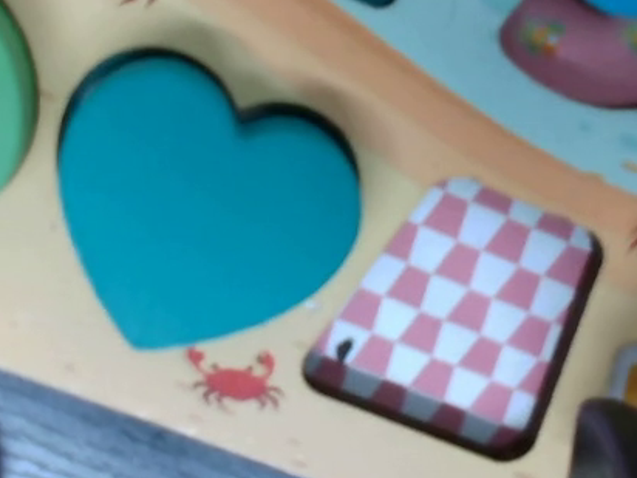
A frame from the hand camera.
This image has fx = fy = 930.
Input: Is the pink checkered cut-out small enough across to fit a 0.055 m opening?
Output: yes
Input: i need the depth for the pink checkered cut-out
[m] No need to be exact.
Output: About 0.13 m.
